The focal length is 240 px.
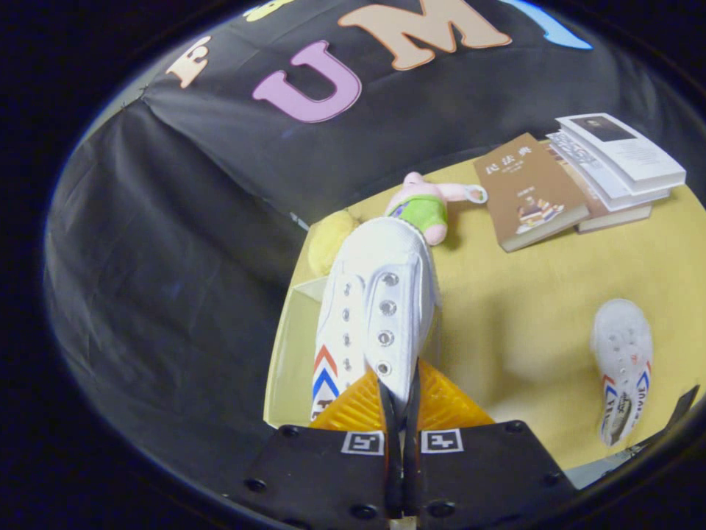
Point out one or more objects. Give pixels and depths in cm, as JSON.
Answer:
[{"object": "green shirt", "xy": [426, 206], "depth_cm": 39.8}]

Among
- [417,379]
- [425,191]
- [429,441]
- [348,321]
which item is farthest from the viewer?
[425,191]

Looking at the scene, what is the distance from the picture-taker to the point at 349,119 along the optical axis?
0.59 metres

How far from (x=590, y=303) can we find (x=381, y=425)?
0.35m

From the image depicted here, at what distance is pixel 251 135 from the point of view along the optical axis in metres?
0.67

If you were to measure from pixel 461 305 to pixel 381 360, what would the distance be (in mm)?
301

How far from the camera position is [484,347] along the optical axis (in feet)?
1.00

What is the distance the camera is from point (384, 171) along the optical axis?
736 mm

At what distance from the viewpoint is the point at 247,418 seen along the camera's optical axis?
0.61 m

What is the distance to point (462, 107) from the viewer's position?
472 mm

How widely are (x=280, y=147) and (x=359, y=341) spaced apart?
31.94 inches

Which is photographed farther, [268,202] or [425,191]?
[268,202]

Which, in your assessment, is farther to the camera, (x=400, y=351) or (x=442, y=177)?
(x=442, y=177)

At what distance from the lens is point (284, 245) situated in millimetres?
974

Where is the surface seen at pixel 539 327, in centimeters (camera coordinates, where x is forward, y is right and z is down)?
(25.8, 26.2, 10.2)

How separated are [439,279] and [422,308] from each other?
32.0cm

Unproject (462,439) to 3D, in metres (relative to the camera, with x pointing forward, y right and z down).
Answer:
(0.052, 0.031, 0.066)

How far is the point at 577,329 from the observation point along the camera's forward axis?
213 mm
